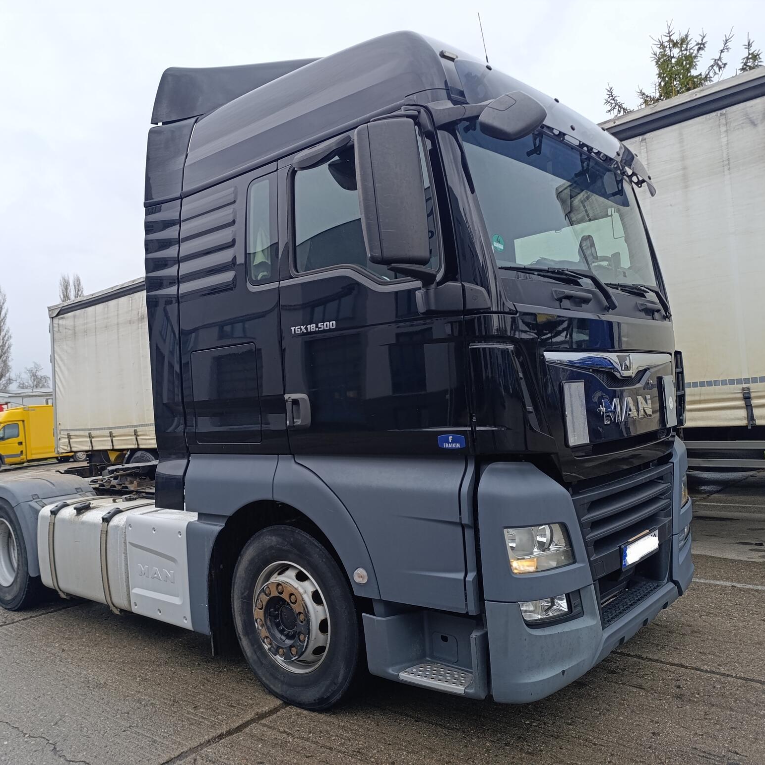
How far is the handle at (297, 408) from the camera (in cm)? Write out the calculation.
Endpoints: (297, 393), (297, 428)
True size ~ 17.9 cm
Apparent size = 428 - 393 = 35 px
Focal length ~ 680 px
Depth = focal length * true size / apparent size = 680 * 17.9 / 35 = 347.8 cm
